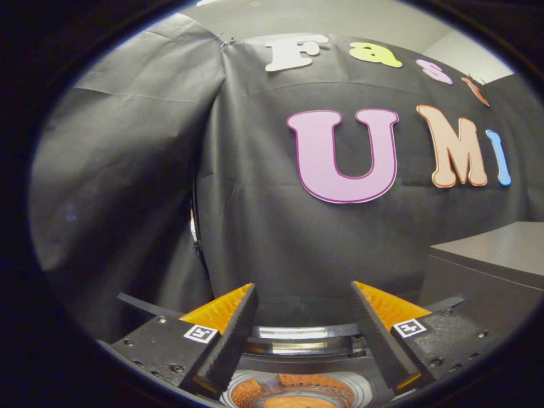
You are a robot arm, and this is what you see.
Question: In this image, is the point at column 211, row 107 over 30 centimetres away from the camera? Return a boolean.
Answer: true

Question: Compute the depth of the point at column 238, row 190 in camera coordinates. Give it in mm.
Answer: Estimated at 419 millimetres.

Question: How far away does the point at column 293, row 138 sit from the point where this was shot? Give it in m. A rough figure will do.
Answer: Somewhere near 0.40 metres.

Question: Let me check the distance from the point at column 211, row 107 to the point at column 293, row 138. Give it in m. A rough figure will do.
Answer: Estimated: 0.29 metres.

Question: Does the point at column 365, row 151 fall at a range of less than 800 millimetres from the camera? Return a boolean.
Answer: true

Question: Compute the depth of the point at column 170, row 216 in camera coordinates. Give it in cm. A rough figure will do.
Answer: The camera is 40 centimetres from the point at column 170, row 216.

